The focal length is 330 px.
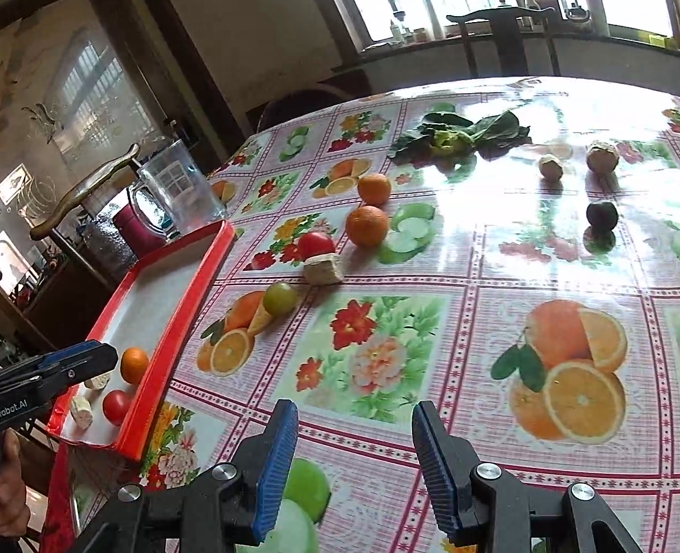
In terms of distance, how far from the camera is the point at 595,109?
30.1cm

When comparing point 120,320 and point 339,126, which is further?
point 339,126

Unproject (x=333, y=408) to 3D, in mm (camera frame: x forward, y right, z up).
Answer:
(181, -4, -76)

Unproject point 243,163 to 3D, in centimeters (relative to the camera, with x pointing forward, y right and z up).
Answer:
(56.6, -17.5, 21.0)

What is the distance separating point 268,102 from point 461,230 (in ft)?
6.149

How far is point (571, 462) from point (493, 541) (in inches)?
4.01

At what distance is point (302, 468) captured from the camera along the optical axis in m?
0.158

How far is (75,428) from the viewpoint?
10.39 inches

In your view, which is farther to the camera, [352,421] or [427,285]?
[427,285]

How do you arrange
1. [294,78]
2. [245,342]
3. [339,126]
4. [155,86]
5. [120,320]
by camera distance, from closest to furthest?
1. [245,342]
2. [120,320]
3. [339,126]
4. [155,86]
5. [294,78]

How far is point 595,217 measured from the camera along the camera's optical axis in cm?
19.4

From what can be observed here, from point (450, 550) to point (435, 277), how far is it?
0.174 metres

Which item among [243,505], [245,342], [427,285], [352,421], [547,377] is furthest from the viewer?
[245,342]

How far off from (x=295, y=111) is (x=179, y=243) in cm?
157.8

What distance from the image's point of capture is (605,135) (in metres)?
0.266

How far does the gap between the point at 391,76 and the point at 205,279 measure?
1.533 m

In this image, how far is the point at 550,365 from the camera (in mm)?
146

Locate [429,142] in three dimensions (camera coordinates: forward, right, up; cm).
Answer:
(37.2, 10.6, 16.6)

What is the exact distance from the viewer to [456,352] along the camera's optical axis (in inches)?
6.99

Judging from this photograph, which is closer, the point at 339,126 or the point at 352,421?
the point at 352,421

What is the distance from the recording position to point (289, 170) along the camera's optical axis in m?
0.504

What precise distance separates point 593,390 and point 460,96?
1.498 feet

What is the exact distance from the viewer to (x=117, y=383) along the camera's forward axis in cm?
29.1
